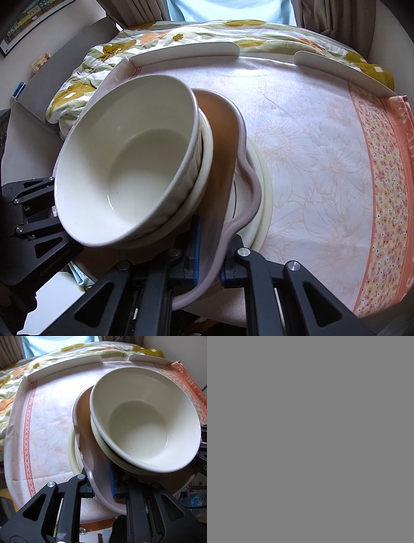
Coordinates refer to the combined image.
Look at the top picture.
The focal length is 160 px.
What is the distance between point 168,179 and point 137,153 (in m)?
0.042

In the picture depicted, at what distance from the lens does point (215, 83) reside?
23.8 centimetres

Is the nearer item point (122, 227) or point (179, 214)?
point (179, 214)

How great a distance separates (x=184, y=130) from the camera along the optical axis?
11.8 centimetres

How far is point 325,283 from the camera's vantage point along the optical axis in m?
0.100

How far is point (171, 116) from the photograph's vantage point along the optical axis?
11.8 cm

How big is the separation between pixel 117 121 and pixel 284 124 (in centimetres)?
18.3

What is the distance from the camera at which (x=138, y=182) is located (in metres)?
0.119

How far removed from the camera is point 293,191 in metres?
0.149

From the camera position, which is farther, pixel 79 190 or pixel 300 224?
pixel 300 224

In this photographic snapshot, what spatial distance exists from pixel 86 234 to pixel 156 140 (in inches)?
3.47

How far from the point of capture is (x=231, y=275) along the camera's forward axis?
61 millimetres

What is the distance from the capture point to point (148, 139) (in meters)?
0.131

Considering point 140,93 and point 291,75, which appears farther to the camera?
point 291,75

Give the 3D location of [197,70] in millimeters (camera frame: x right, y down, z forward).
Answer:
(-16, -179, 263)

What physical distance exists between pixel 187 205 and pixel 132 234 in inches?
1.25

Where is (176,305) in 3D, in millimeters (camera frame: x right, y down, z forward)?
(-14, 64, 56)
